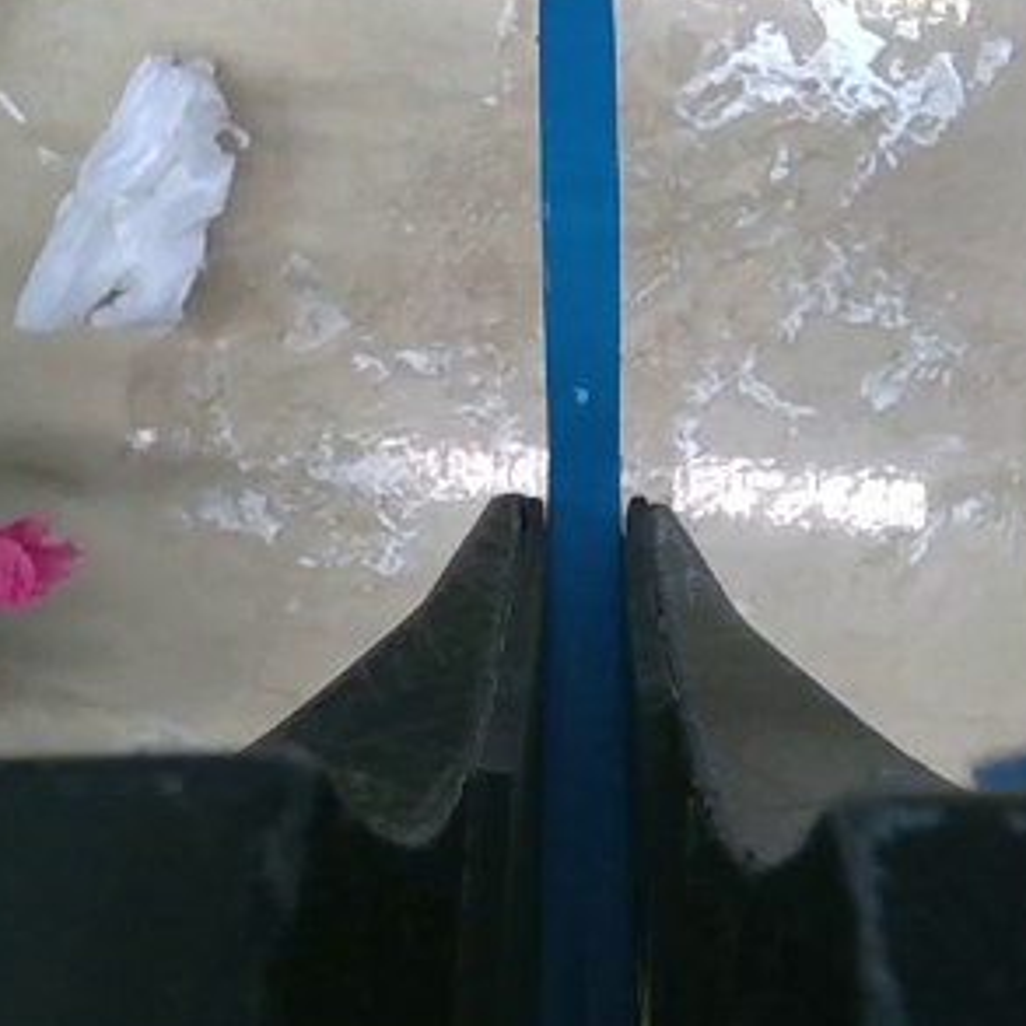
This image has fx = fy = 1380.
Q1. Looking through the camera, which side of the slim blue brush at [586, 1024] does the white scrap at [127, 246] sit on, right or left?
a. right
b. left
A1. b.

Q2. Tapping the white scrap at [127, 246] on its right side as the camera sees it: will that move the white scrap at [127, 246] away from the slim blue brush at [586, 1024]?
a. no
b. yes
A2. b.

